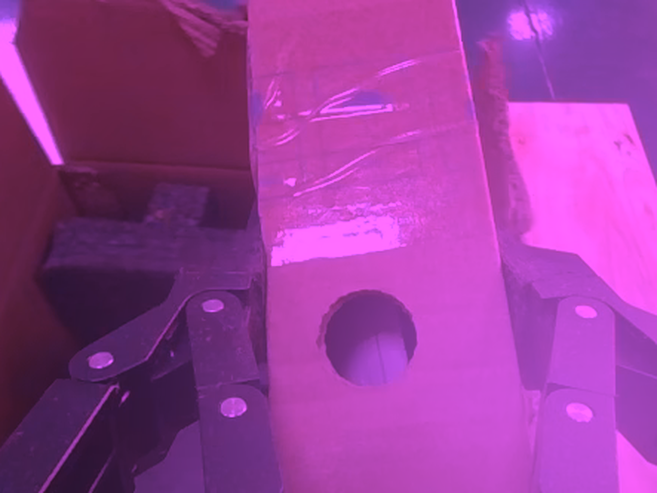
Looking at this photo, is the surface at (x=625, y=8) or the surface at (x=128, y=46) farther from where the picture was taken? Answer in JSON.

{"result": "surface at (x=625, y=8)"}

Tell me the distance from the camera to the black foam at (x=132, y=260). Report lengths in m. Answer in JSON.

{"result_m": 0.427}

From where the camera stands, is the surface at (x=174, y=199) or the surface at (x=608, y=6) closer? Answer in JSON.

{"result": "surface at (x=174, y=199)"}

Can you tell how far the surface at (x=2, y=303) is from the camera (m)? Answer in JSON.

{"result_m": 0.404}

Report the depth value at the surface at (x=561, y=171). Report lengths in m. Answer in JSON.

{"result_m": 1.171}

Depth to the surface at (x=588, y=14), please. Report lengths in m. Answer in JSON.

{"result_m": 1.538}

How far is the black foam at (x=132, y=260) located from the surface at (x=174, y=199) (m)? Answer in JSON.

{"result_m": 0.055}

